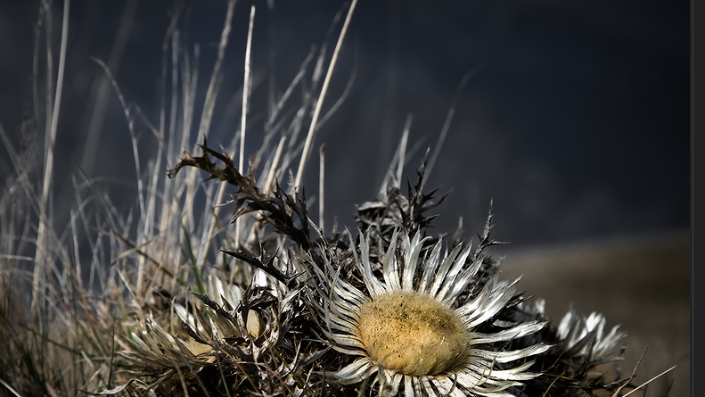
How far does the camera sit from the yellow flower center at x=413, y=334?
28.7 cm, roughly.
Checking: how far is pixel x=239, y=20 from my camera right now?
The depth is 41.8 cm.
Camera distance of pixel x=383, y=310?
29.4 cm, roughly.
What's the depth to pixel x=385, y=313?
29.3 cm from the camera.
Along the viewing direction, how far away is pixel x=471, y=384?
The camera is 27.8 cm from pixel x=471, y=384.
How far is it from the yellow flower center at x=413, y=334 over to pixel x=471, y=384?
Looks like 2.8 cm.
